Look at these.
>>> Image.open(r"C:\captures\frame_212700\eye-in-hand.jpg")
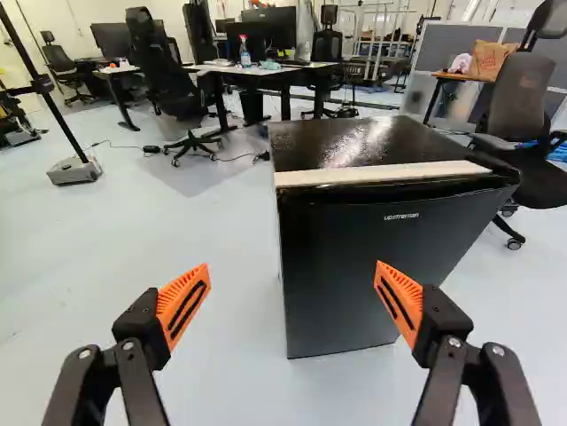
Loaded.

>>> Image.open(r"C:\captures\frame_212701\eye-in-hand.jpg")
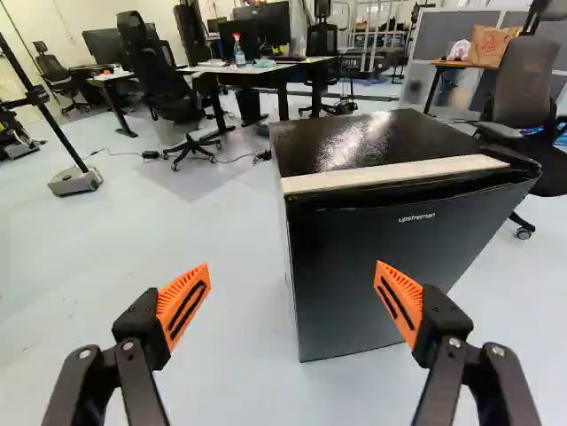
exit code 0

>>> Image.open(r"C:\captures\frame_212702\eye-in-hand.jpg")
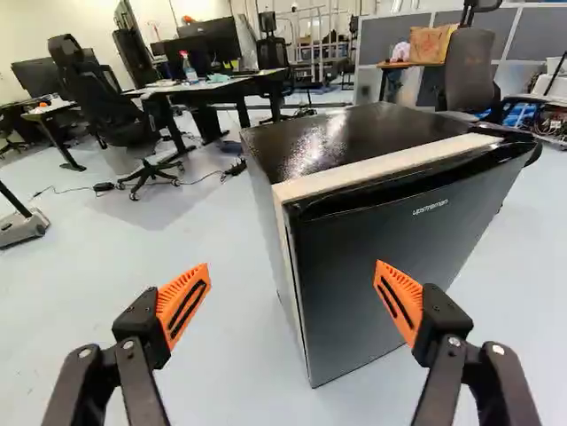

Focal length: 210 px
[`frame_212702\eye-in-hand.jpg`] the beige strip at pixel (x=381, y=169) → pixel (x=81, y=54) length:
1.99 m.
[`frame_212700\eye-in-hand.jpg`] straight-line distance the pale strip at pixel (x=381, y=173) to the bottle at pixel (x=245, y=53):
2.09 m.
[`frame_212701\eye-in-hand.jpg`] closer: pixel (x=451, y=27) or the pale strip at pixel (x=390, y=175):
The pale strip at pixel (x=390, y=175).
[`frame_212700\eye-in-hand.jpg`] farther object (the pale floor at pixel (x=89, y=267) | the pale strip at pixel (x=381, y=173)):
The pale floor.
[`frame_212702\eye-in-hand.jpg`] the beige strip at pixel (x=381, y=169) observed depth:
0.32 m.
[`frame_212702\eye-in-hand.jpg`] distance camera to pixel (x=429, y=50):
2.14 m.
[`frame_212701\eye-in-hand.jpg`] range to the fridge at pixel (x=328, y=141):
0.49 m.
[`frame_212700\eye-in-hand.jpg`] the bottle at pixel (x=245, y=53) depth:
1.85 m.
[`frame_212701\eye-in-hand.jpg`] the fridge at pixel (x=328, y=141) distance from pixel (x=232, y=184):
1.53 m.
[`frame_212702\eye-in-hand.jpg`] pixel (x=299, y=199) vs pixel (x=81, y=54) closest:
Pixel (x=299, y=199).
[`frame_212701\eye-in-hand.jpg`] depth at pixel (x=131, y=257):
1.30 m.
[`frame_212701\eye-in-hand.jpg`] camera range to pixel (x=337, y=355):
0.83 m.
